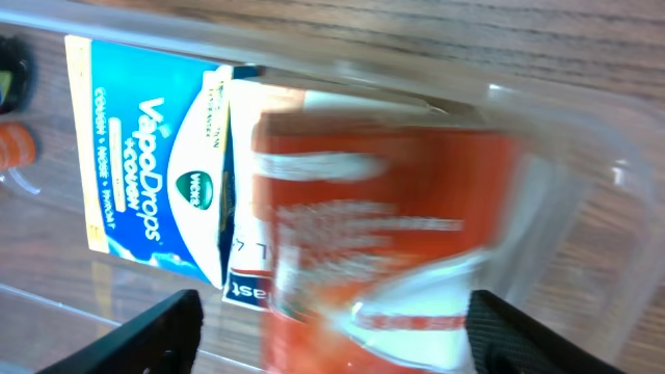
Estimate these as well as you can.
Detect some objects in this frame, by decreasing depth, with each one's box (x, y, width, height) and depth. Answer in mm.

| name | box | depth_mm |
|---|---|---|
| blue cough drops packet | [65, 35, 193, 254] | 156 |
| clear plastic bin | [0, 0, 665, 373] | 156 |

